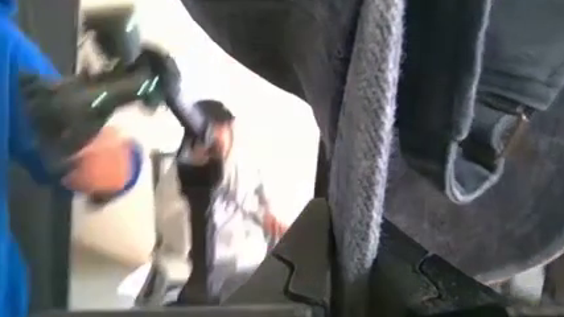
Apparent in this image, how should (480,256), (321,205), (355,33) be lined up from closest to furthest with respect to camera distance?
1. (355,33)
2. (321,205)
3. (480,256)

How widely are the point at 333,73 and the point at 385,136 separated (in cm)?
1.8

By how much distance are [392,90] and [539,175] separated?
3.85 inches

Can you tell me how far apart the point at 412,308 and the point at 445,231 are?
0.319 ft

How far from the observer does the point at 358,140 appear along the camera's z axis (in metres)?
0.078

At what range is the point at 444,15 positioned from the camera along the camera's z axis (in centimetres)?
9.0

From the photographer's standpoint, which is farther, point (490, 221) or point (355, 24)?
point (490, 221)

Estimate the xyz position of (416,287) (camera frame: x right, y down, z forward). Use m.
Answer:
(0.020, 0.019, 0.063)

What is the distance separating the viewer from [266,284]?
65 mm

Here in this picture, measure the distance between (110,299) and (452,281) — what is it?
140.03 inches

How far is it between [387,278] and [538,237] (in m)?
0.104

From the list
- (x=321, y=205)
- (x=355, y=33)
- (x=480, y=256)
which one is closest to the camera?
(x=355, y=33)

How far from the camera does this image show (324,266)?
0.071 meters

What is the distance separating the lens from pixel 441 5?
89 millimetres

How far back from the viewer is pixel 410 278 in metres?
0.067

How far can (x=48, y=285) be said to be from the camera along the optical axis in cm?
235.6

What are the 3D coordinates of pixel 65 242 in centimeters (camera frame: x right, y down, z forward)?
(-116.6, 45.1, 237.2)

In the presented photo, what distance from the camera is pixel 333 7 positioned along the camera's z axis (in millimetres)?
83

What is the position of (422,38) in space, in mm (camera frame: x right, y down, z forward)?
(32, -27, 94)

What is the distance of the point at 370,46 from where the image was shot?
7.4 cm

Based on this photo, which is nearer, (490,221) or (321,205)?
(321,205)

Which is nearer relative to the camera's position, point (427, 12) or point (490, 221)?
point (427, 12)

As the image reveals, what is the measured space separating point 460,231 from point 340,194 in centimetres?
8.4
